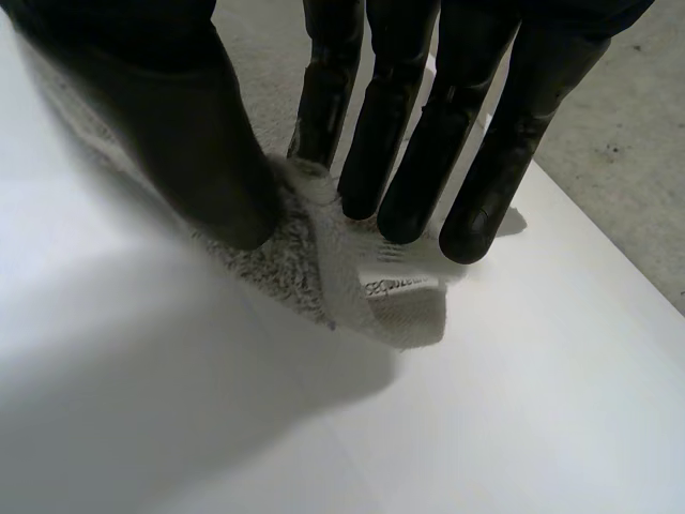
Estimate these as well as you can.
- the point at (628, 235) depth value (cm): 54.0
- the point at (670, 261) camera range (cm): 51.9
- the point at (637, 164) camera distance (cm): 51.9
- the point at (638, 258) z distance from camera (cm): 53.8
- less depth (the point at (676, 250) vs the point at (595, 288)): point at (595, 288)
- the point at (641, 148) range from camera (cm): 51.2
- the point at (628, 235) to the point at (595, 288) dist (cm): 16.8
